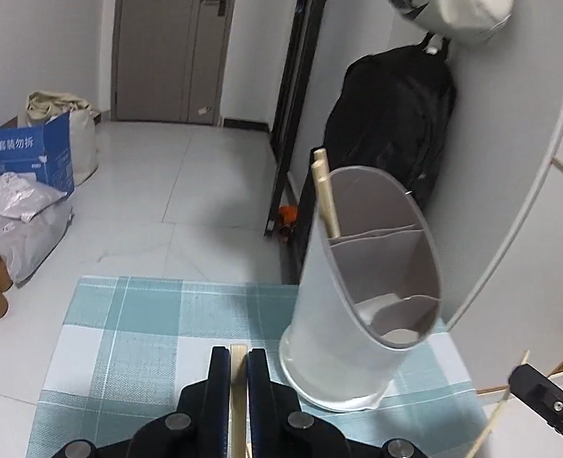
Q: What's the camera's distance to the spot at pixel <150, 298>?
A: I'd say 304 mm.
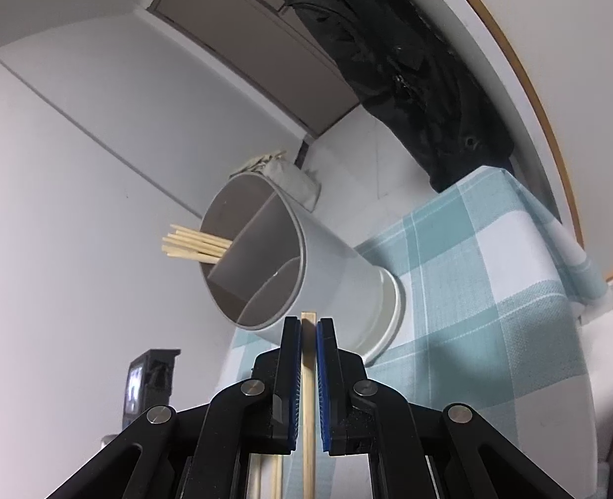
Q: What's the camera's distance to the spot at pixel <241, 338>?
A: I'd say 470 mm.
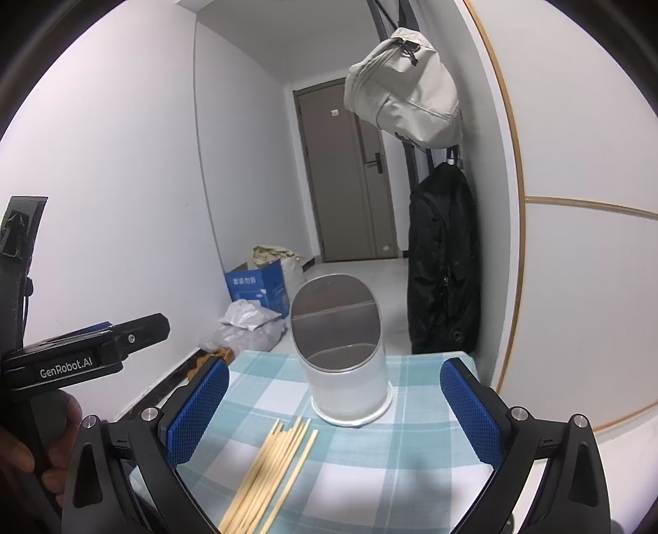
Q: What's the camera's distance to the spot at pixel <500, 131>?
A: I'd say 225 mm.
